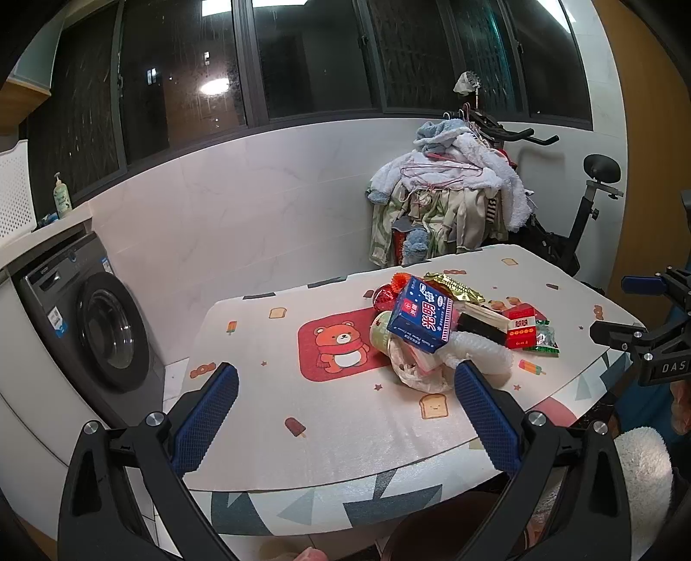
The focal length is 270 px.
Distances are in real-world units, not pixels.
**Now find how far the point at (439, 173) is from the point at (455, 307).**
It's about 81.5 cm.

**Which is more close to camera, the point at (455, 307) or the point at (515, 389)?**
The point at (515, 389) is in front.

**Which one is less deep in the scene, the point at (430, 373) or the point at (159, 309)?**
The point at (430, 373) is in front.

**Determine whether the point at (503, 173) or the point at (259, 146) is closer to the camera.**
That's the point at (503, 173).

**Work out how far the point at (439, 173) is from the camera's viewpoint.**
Roughly 104.8 cm.

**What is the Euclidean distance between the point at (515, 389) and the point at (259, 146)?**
Just about 124.0 cm.

